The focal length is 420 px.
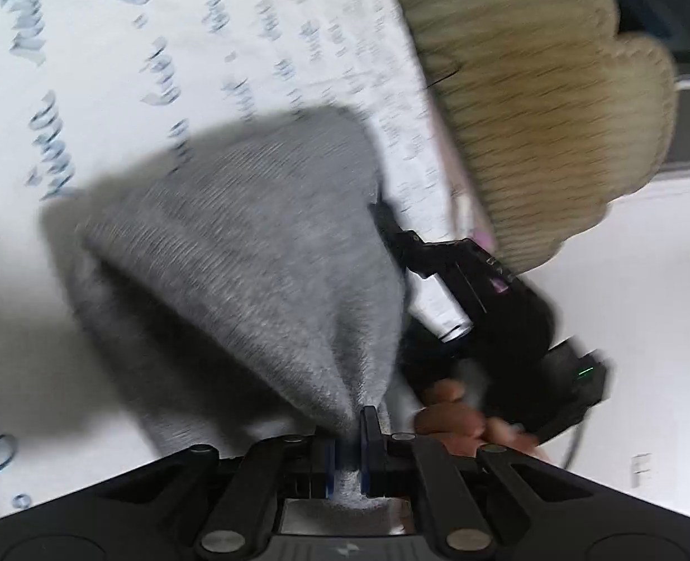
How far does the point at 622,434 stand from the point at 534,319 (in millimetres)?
2179

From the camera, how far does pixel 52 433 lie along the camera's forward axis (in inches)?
3.57

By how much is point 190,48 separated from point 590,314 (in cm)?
240.7

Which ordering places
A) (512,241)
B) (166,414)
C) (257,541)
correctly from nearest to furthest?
(257,541), (166,414), (512,241)

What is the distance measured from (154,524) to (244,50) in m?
0.235

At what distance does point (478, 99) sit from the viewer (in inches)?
43.58

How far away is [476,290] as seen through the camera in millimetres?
245

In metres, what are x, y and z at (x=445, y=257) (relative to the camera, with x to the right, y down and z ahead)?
(0.062, -0.015, 0.255)

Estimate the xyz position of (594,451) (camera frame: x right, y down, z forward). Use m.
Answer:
(1.319, 0.871, 1.781)

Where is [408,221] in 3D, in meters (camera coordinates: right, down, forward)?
(0.068, -0.064, 0.447)

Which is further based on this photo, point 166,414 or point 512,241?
point 512,241

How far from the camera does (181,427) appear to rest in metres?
0.129

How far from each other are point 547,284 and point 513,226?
25.95 inches

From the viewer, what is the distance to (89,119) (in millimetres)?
117

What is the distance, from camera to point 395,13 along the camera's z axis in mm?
601

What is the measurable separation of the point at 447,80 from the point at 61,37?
112.0cm

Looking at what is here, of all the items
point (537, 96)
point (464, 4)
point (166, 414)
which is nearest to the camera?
point (166, 414)

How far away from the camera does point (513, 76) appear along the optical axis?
99.9 centimetres

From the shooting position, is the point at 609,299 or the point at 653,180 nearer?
the point at 653,180

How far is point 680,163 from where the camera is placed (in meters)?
1.321

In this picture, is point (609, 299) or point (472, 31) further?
point (609, 299)

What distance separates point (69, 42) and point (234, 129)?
9.8 cm

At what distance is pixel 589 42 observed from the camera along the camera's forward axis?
83.2 centimetres
